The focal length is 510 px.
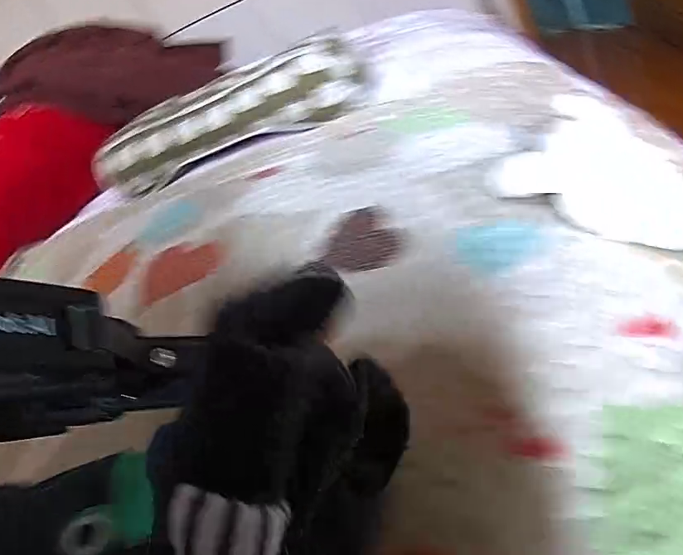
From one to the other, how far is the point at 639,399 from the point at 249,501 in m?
0.17

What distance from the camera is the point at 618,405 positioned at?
0.590 ft

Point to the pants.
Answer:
(285, 383)

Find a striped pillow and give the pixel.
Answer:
[235, 118]

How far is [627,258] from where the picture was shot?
0.767ft

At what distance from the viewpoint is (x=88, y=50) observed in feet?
2.96

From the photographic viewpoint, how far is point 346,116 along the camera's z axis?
0.62 meters

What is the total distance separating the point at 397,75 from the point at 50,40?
814mm

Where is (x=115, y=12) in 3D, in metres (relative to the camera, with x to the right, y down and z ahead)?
(-0.867, -1.195, 1.839)

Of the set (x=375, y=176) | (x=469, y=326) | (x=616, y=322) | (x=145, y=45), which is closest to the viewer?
(x=616, y=322)

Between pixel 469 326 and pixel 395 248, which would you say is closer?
pixel 469 326

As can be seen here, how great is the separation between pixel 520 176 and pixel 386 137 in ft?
0.77

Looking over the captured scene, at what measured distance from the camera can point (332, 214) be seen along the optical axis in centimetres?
40.4

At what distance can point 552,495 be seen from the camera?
0.16 metres

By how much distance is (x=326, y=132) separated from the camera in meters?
0.58

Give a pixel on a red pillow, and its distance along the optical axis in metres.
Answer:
(3, 200), 0.676 metres

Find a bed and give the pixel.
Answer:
(675, 316)

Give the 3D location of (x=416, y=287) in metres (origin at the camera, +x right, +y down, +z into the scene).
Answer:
(0.043, 0.005, 0.289)

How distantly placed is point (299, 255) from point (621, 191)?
228mm

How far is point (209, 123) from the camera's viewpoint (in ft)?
2.13

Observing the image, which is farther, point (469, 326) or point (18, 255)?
point (18, 255)
